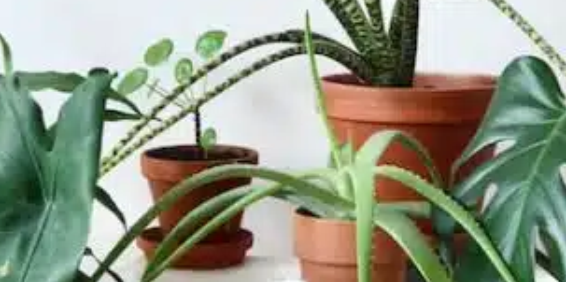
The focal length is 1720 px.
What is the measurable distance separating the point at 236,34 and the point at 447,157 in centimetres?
37

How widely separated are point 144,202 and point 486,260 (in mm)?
719

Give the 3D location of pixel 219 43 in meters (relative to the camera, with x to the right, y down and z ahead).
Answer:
(-0.06, -0.09, 1.67)

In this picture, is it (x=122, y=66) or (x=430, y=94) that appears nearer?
(x=430, y=94)

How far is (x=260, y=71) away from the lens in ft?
5.96

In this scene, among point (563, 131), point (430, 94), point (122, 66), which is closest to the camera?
point (563, 131)

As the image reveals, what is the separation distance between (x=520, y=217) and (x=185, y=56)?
2.41 feet

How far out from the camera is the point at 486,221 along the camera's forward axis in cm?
118

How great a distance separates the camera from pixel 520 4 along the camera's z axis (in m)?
1.75

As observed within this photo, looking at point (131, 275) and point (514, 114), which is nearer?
point (514, 114)

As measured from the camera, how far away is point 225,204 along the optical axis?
4.50 feet

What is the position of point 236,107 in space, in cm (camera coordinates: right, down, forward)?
(-5, -4, 183)

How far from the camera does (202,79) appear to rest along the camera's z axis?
5.87 feet

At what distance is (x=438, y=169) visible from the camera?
154cm

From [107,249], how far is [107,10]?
0.26 meters

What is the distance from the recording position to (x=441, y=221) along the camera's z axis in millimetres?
1273

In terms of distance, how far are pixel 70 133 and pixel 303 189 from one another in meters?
0.20

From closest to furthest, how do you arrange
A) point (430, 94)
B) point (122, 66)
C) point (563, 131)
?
point (563, 131) < point (430, 94) < point (122, 66)

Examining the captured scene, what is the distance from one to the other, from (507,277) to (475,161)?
386mm

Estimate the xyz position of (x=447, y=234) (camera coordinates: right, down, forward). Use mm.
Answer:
(122, 69, 1281)

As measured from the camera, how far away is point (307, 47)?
59.1 inches

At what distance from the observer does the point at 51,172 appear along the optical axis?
3.93 feet

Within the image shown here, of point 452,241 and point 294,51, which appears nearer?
point 452,241
